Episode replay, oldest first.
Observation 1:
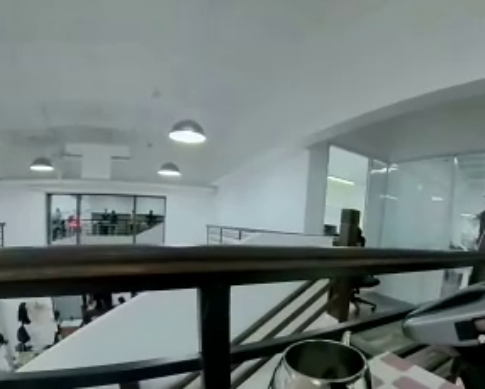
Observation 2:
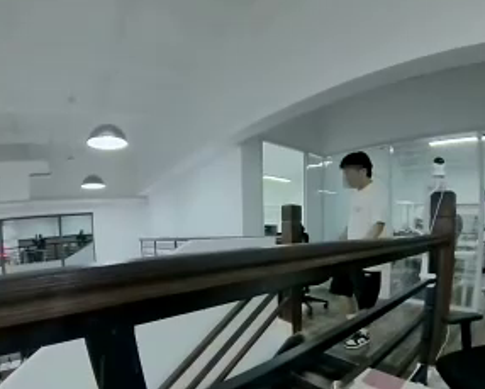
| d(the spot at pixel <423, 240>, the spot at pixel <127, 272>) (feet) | 3.4 |
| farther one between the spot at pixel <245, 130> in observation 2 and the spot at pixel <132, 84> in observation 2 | spot at pixel <132, 84> in observation 2 |
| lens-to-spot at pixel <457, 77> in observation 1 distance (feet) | 4.5 |
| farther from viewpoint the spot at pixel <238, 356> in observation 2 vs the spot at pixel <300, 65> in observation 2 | spot at pixel <300, 65> in observation 2 |
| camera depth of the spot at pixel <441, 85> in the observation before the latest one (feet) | 4.9 |
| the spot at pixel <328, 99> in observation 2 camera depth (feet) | 7.1 |
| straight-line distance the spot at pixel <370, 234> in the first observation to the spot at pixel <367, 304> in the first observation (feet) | 5.0 |
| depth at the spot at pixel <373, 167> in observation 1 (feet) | 13.6 |
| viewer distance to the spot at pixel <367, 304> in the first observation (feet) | 9.4 |
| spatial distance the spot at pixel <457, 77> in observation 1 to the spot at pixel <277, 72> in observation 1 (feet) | 7.5 |
